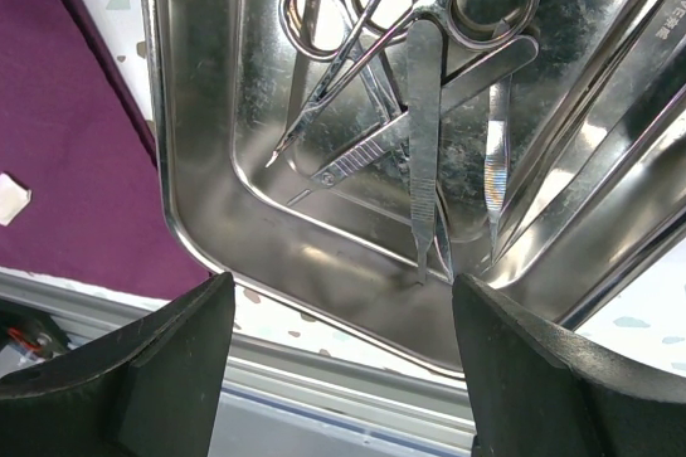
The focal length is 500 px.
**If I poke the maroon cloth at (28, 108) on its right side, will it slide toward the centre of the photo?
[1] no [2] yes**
[1]

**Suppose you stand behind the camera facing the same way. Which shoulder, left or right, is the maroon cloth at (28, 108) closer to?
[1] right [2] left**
[2]

